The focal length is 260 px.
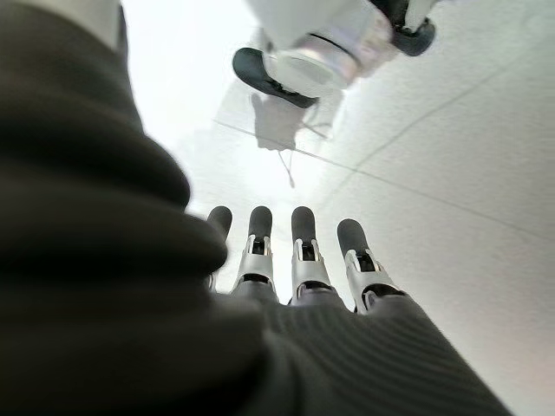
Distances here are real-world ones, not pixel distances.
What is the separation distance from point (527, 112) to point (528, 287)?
410 millimetres

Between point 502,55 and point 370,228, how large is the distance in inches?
17.27

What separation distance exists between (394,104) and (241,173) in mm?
346

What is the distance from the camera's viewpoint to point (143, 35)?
518 mm

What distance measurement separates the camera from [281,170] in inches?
22.66

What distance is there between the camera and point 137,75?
0.539m

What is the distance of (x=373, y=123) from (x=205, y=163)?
367 mm

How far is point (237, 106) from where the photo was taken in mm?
547

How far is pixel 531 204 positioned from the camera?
566 millimetres

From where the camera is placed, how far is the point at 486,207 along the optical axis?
1.850 ft

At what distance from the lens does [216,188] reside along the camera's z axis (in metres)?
0.593

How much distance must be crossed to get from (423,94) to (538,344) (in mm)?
723

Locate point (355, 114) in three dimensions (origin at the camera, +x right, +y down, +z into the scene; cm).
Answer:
(20.8, -20.0, 53.6)

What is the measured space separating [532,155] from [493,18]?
299 millimetres

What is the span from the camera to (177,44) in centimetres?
52.0

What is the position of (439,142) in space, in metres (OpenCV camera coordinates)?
(0.382, -0.143, 0.536)

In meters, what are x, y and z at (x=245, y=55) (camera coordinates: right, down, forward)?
(-0.019, -0.292, 0.481)

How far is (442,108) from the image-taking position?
52.2cm
